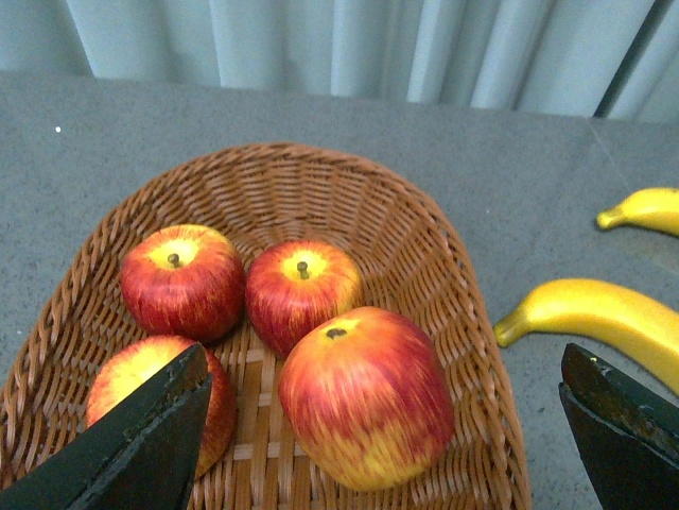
Q1. In a horizontally flipped copy of this image, which side of the red-and-yellow apple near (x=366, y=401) would the straighter banana near (x=607, y=312) be on, left or right?
A: left
B: right
A1. A

Q2. If you edit the photo so the red-and-yellow apple and the curved banana near (x=651, y=207) trade places, would the curved banana near (x=651, y=207) then be on the left or right of the red-and-yellow apple?
A: right
B: left
A2. B

Q3. Would the straighter banana near (x=607, y=312) get closer to the centre if the camera's view shifted left?
A: yes
B: no
A3. B

Q4. If the red-and-yellow apple and the curved banana near (x=651, y=207) swapped places, would the red-and-yellow apple end up closer to the camera than it is now?
A: no
B: yes
A4. A

Q5. If the red-and-yellow apple and the straighter banana near (x=607, y=312) swapped places, would the red-and-yellow apple end up farther from the camera than it is now?
A: yes
B: no
A5. A

